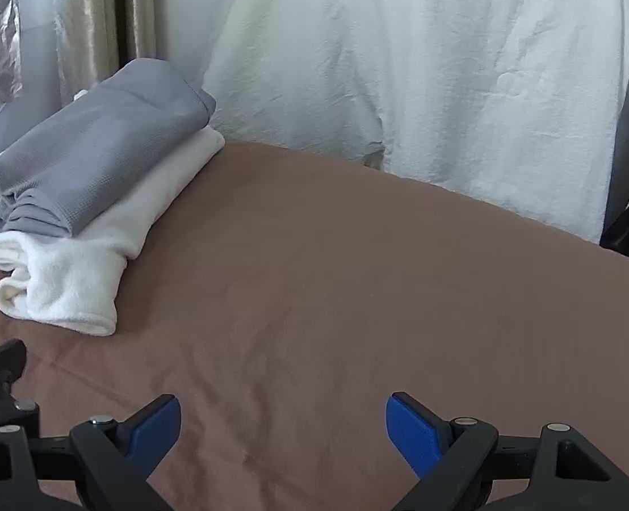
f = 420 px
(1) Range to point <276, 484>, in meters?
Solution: Approximately 0.246 m
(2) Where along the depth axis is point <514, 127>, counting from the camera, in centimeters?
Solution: Approximately 69.9 cm
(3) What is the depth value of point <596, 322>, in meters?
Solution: Approximately 0.402 m
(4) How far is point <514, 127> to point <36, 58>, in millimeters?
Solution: Approximately 1074 mm
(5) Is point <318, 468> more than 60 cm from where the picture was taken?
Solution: No
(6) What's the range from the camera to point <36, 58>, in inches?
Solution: Approximately 32.8 in
